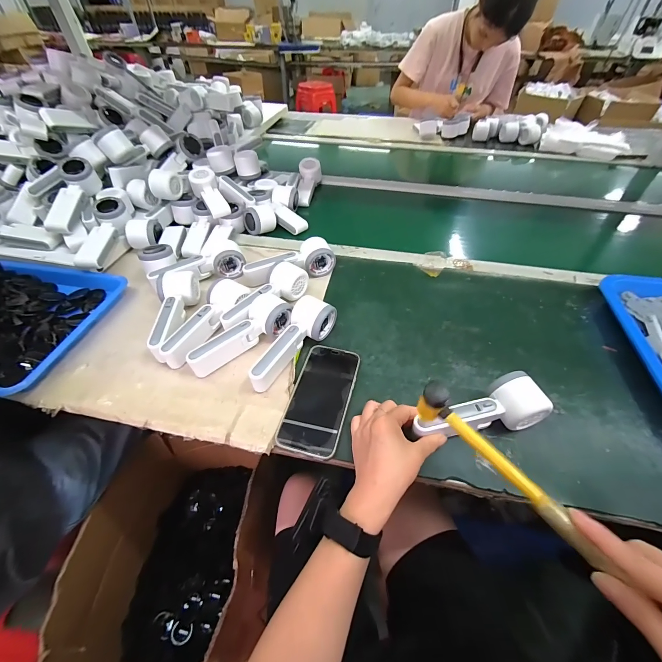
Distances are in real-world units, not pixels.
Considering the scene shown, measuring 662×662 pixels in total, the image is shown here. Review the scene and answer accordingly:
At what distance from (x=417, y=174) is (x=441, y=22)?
21.26 inches

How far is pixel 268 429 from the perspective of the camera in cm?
40.1

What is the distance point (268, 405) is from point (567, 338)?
47.7 centimetres

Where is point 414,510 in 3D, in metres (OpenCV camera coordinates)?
(0.129, 0.278, 0.485)

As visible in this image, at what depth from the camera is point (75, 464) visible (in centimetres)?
52.6

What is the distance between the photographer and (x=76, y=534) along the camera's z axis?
0.556 m

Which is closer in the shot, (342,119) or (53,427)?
(53,427)

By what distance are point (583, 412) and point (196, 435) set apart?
1.650 feet

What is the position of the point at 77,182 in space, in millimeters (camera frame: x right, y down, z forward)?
(-520, -305, 645)

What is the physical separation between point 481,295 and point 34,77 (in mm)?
1196

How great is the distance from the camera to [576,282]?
0.592 metres

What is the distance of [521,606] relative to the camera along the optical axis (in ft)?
2.685

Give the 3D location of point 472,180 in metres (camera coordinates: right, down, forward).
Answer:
(0.678, -0.719, 1.505)

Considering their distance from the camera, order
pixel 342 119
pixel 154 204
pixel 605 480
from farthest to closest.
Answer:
pixel 342 119
pixel 154 204
pixel 605 480

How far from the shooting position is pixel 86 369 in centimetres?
46.5

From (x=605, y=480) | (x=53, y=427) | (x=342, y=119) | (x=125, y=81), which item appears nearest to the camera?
(x=605, y=480)

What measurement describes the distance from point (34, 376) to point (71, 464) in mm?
188

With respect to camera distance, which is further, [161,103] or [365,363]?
[161,103]

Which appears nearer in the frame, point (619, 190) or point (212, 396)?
point (212, 396)

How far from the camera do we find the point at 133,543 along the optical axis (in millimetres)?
715

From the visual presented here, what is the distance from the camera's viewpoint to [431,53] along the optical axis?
50.58 inches

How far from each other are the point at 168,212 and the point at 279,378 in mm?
528

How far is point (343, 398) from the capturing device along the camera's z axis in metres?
0.418
